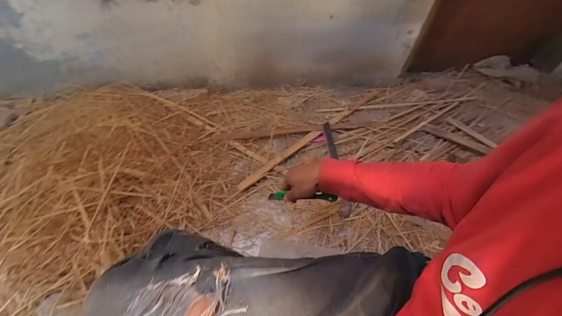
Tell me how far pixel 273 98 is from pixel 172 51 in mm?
449

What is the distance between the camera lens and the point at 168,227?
844 mm

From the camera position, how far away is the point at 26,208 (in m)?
0.80

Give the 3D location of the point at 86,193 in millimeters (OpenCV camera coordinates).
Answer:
(-560, 104, 800)

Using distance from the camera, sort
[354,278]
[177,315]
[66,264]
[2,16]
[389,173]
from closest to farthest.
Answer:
[177,315] → [354,278] → [389,173] → [66,264] → [2,16]

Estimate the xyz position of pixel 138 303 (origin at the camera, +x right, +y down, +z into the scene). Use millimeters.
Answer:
(-145, 148, 282)

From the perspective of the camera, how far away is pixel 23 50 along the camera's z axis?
102.9 cm

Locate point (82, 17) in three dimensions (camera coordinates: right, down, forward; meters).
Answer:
(-0.696, -0.495, 0.972)

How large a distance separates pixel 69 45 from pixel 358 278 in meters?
1.26

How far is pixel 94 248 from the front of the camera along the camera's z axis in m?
0.70

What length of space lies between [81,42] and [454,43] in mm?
1570

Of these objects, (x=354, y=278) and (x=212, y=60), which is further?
(x=212, y=60)

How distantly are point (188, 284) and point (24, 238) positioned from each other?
72.0 cm

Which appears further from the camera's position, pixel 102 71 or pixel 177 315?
pixel 102 71

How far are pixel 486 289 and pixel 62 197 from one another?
971 mm

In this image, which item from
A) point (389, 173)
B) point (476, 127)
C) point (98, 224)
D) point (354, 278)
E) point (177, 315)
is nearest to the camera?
point (177, 315)

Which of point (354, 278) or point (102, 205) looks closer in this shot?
point (354, 278)

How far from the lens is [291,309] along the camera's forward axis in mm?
332

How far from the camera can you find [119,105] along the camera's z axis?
1090 mm

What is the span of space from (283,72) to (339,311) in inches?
42.83

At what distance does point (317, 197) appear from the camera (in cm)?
63.2

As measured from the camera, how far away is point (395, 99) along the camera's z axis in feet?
4.25

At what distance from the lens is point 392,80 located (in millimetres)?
1321
